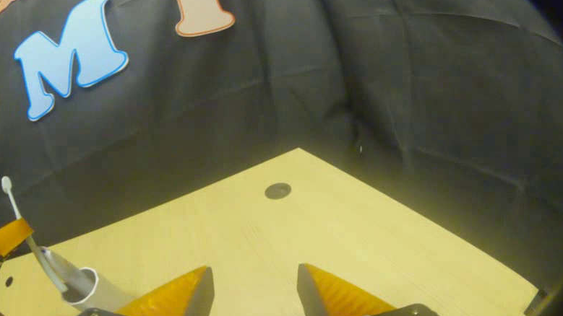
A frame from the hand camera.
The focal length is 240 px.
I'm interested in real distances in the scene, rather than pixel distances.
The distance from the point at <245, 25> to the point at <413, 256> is 68.5cm.
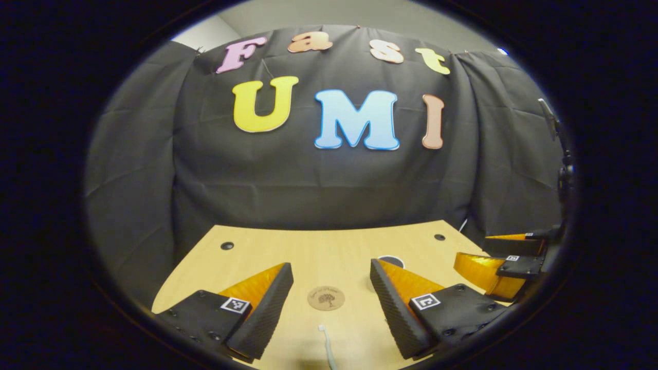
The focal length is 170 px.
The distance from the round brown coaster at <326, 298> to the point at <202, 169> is 94.2cm.
